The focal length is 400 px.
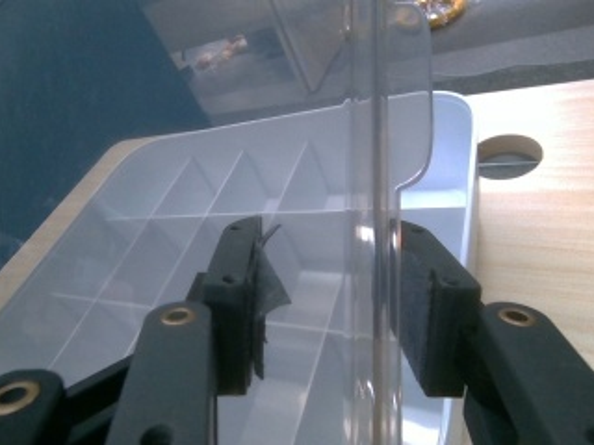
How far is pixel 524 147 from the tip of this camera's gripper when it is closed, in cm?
26.9

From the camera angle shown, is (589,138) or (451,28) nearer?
(589,138)

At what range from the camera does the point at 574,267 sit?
0.762ft

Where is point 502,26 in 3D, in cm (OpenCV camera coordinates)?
(62.0, -59.3, 123.3)

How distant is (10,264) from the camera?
9.79 inches

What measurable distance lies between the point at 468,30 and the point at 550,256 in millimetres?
1293

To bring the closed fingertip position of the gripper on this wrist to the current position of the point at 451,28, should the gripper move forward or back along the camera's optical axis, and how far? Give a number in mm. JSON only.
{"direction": "forward", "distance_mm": 1228}

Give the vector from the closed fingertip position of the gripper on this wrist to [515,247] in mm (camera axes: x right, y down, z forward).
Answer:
(130, 7, 141)

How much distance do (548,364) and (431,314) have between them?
2.1cm

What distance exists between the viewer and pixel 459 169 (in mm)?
276

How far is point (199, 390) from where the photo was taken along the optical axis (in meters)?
0.05

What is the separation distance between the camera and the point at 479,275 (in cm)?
25.0

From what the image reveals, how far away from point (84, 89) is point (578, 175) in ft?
1.00

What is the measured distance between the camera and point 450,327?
74 mm

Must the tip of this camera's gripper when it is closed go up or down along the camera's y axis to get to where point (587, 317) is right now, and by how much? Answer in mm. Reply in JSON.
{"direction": "down", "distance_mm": 41}

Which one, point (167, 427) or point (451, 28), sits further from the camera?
point (451, 28)

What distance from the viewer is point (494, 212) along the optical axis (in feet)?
0.90

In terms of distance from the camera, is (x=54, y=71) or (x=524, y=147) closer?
(x=54, y=71)

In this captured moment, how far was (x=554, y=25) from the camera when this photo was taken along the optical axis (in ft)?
3.73

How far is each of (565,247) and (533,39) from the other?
1.16 metres

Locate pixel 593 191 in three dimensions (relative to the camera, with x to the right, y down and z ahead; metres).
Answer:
(0.186, -0.019, 0.257)

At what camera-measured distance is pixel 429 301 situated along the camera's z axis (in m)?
0.08

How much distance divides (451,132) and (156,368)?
25.2 centimetres

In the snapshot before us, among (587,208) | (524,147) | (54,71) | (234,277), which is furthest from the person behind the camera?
(524,147)

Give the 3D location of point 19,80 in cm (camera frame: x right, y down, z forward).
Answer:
(-15.2, -7.8, 21.4)

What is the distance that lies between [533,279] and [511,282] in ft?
0.04

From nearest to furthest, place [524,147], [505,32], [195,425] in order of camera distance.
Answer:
[195,425], [524,147], [505,32]
